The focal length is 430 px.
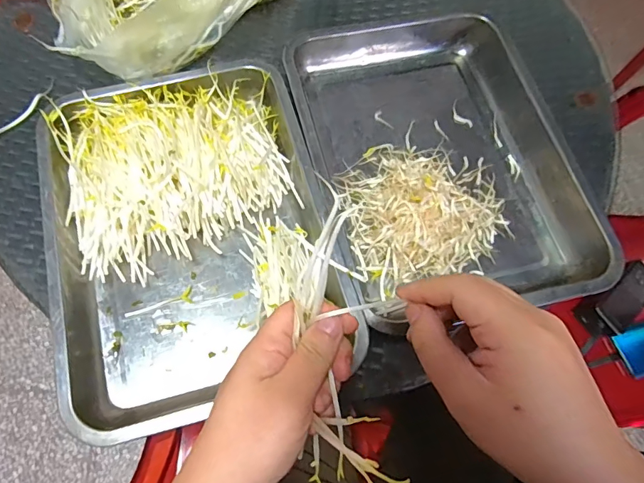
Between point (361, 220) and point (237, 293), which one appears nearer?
point (237, 293)

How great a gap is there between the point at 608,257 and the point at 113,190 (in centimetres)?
46.5

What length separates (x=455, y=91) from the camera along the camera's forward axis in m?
0.537

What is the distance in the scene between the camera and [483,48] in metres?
0.530

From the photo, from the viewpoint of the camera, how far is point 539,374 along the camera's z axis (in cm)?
21.9

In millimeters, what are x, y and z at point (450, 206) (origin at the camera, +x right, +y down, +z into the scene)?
(129, -35, 458)

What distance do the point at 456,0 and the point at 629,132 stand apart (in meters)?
1.080

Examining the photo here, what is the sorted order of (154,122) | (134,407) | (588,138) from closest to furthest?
1. (134,407)
2. (154,122)
3. (588,138)

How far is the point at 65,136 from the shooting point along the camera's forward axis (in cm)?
41.5

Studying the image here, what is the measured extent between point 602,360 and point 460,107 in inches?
18.90

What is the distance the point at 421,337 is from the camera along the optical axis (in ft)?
0.855

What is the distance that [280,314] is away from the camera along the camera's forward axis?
10.52 inches

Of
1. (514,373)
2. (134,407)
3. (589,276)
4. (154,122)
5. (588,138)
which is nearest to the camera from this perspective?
(514,373)

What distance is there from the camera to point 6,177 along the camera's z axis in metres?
0.429

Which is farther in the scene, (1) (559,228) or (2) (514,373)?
(1) (559,228)

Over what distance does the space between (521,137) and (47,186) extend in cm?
50.2

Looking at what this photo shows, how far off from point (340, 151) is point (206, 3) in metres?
0.205

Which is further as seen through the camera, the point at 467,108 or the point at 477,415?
the point at 467,108

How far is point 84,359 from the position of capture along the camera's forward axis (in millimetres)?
356

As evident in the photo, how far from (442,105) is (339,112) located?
0.402 ft

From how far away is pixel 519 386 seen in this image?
221 millimetres

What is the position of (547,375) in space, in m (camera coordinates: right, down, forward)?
(0.106, 0.064, 0.219)

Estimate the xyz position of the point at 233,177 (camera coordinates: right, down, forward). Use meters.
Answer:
(-0.088, -0.063, 0.413)
